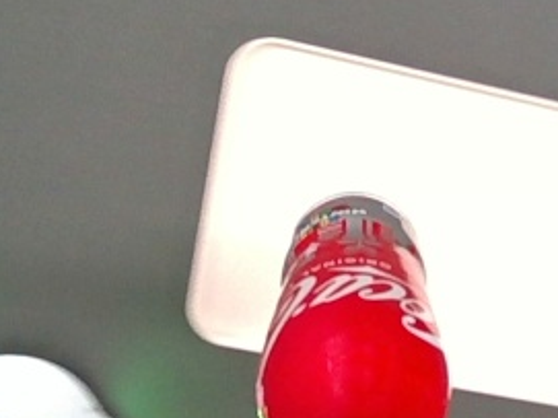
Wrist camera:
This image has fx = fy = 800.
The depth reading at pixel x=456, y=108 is 629 millimeters.
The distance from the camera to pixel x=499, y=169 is 640 millimeters.
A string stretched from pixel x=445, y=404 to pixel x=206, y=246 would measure 498 millimeters.
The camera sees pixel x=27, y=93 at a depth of 649 millimeters.
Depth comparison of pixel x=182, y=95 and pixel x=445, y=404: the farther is pixel x=182, y=95.
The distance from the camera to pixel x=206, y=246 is 673 millimeters.
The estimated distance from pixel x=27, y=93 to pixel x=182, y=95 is 118 millimeters.
